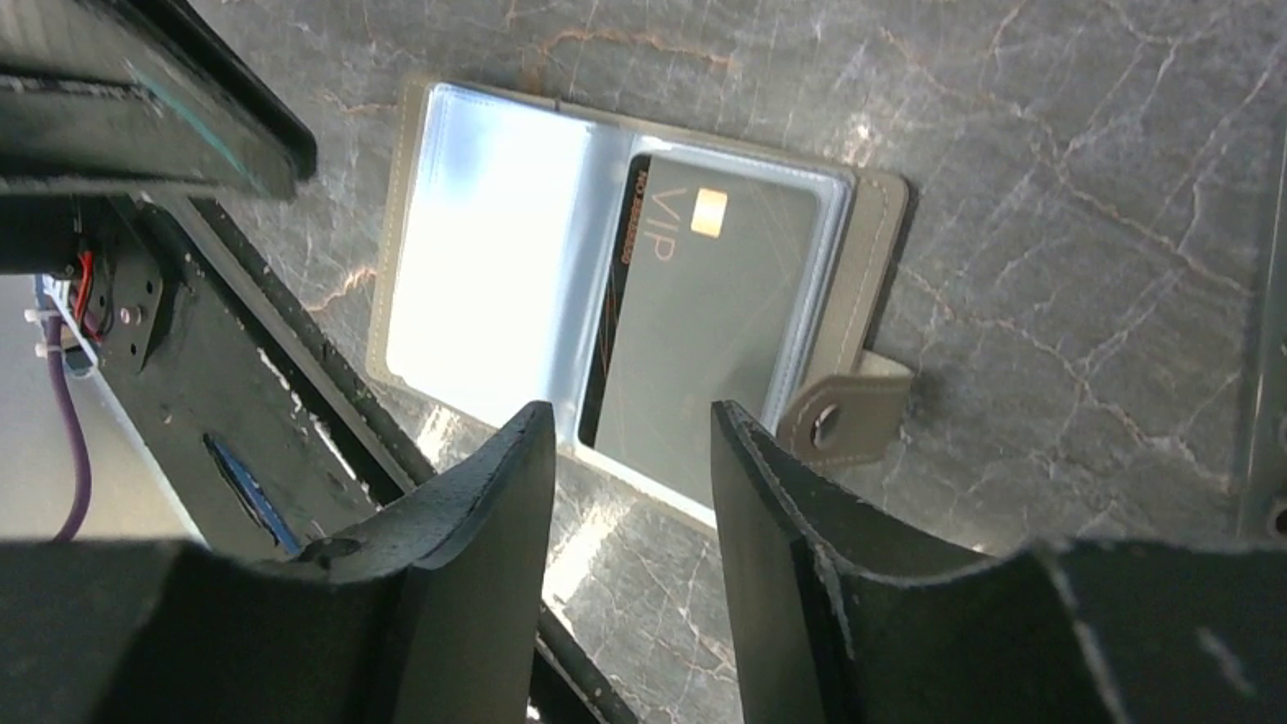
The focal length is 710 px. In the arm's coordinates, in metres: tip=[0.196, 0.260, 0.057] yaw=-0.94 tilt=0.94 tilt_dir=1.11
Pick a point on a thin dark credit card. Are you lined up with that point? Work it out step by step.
Thin dark credit card: at (711, 244)
Going straight down, the gripper lands at: (717, 388)
Offset right in the image ≈ -0.001 m
Offset up in the image ≈ 0.037 m
Image right, in the arm's axes = (cos(yaw), sin(yaw)) = (cos(-0.94), sin(-0.94)) = (0.590, -0.808)
Image up, in the arm's axes = (-sin(yaw), cos(yaw)) = (0.808, 0.590)
Move = offset right × image right + offset up × image up = -0.001 × (0.590, -0.808) + 0.037 × (0.808, 0.590) = (0.029, 0.023) m
New position = tip + move = (0.196, 0.260) + (0.029, 0.023) = (0.225, 0.283) m
Distance to move = √(0.029² + 0.023²) = 0.037 m
Lined up (within 0.02 m)? 0.037 ≥ 0.02, so no
